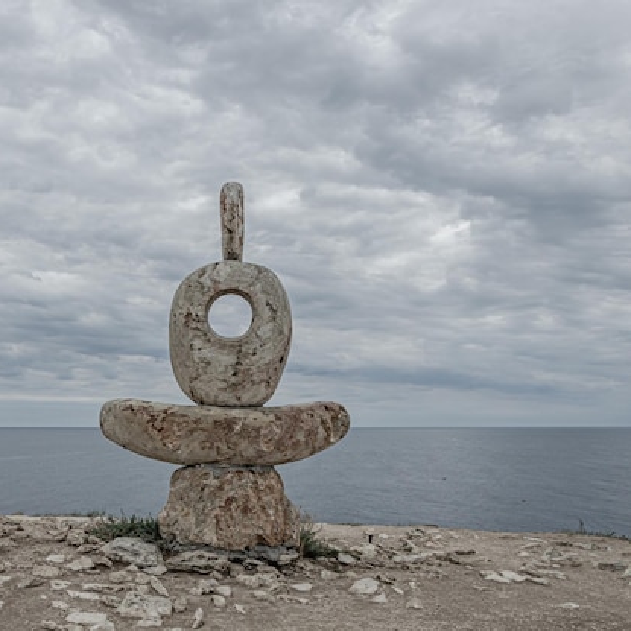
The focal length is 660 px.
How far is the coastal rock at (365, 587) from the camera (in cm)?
755.1
